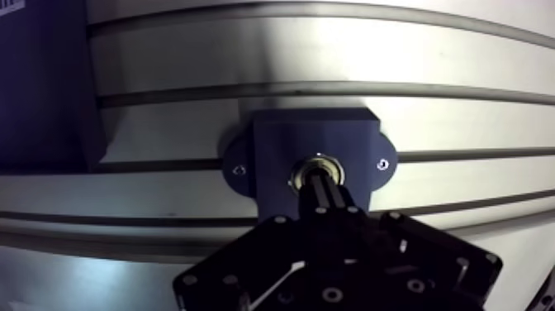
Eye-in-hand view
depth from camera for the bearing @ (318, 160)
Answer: The bearing @ (318, 160) sits about 18.2 cm away.
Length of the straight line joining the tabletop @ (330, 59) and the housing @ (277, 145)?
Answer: Somewhere around 6.2 cm.
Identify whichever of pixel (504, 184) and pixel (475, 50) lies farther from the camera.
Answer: My answer is pixel (504, 184).
